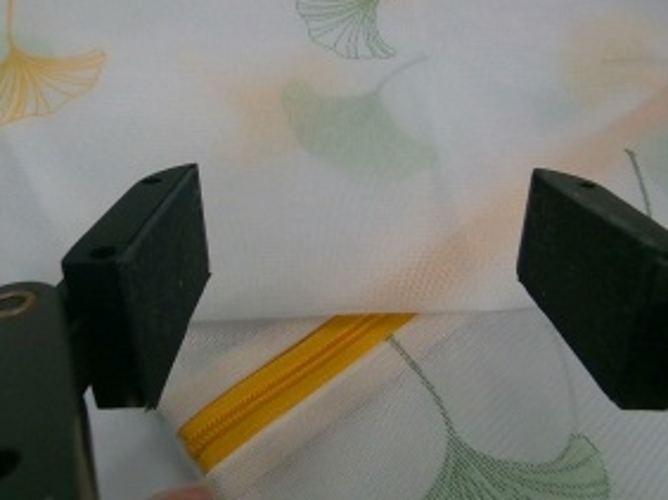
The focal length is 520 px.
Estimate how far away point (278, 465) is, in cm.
11.4
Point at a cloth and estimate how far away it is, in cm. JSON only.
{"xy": [337, 145], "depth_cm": 16.3}
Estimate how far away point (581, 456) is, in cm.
11.7
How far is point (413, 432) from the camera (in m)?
0.119
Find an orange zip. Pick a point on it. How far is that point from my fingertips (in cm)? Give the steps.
Where the fingertips would meet: at (352, 193), depth: about 10.8 cm
Orange zip: at (302, 377), depth: about 12.4 cm
Ahead = object depth - fingertip depth = 12.4 - 10.8 = 1.6 cm
Right of the fingertips: about -1.1 cm
Down from the fingertips: about 4.4 cm
Straight-line distance = sqrt(ahead^2 + right^2 + down^2) = sqrt(1.6^2 + (-1.1)^2 + 4.4^2) = 4.8 cm
